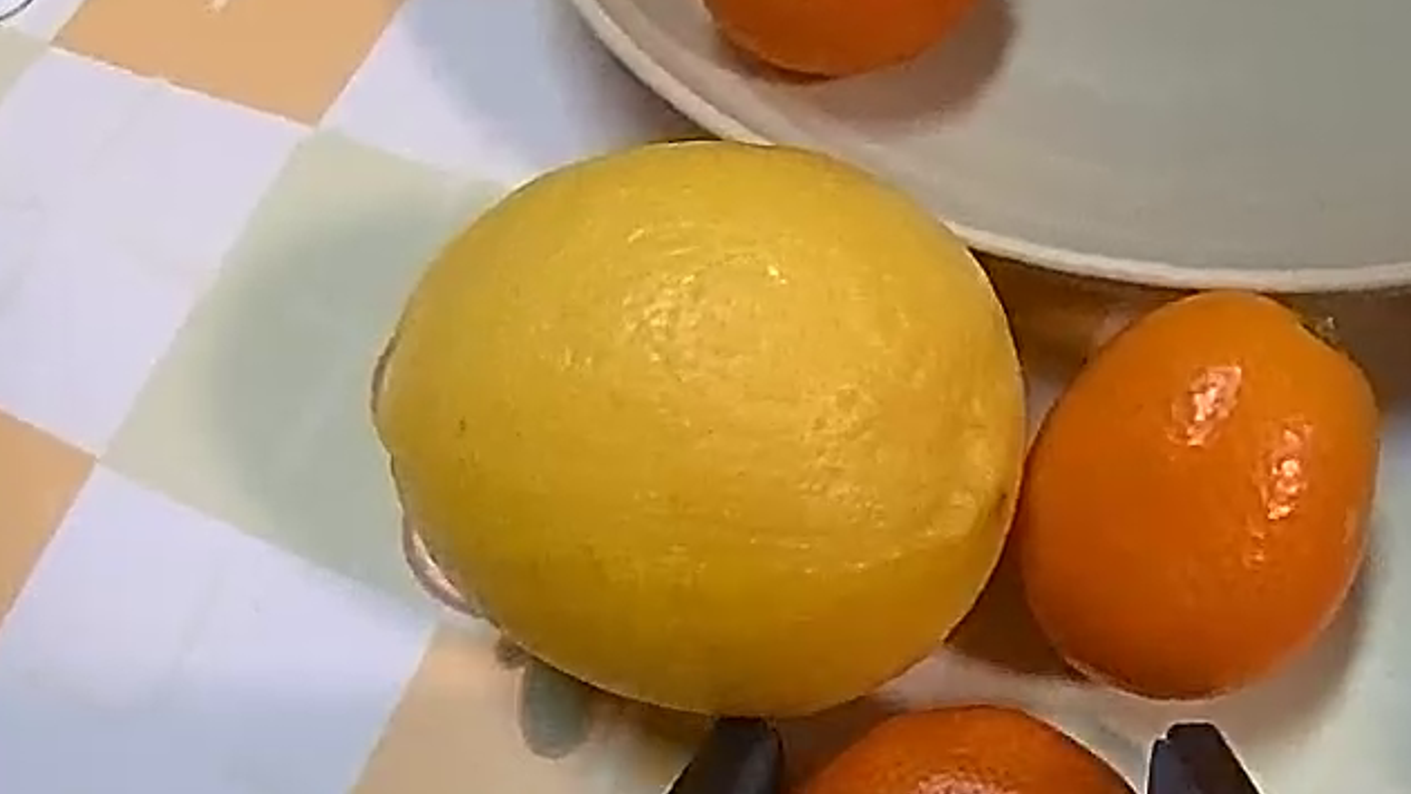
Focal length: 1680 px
To make the centring error on the orange seen at <1195, 504> worse, should the camera be rotated left or right? left
Which object has less sideways clearance from the picture's right border, the orange seen at <1195, 504> or the lemon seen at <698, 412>? the orange
